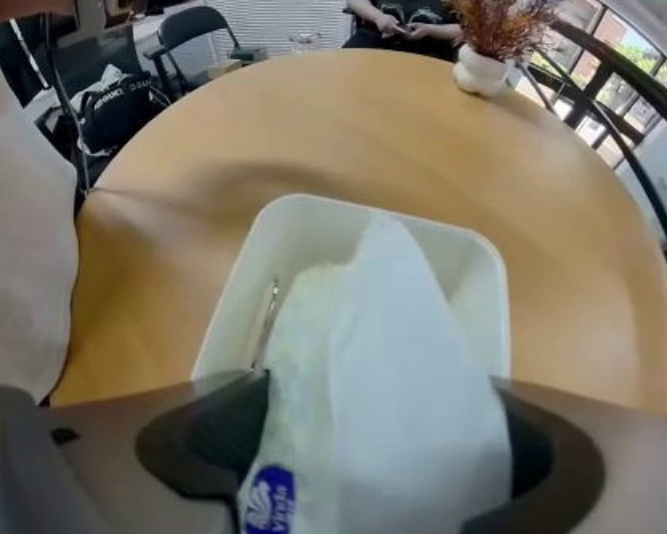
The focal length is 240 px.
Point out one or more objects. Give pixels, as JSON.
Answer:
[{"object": "container", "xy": [483, 271]}, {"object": "packet", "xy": [382, 363]}]

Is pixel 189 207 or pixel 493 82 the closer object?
pixel 189 207

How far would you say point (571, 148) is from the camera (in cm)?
30.4

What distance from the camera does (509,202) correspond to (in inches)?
8.91

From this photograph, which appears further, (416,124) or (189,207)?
(416,124)

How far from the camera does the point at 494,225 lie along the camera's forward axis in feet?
0.693

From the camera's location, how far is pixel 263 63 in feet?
1.235

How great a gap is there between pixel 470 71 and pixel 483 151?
210 millimetres

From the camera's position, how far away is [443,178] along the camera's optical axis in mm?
239

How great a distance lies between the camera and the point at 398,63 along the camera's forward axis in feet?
1.304

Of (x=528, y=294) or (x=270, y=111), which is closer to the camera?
(x=528, y=294)

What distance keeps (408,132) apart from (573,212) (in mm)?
249

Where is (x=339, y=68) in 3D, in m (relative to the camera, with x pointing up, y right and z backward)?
(0.367, 0.003, -0.369)

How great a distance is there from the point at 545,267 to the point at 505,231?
0.055m

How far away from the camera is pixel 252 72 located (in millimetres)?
356

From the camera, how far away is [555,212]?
0.223 meters

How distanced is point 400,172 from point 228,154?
192 millimetres

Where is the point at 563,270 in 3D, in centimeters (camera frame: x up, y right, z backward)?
(-0.5, 23.7, -18.7)
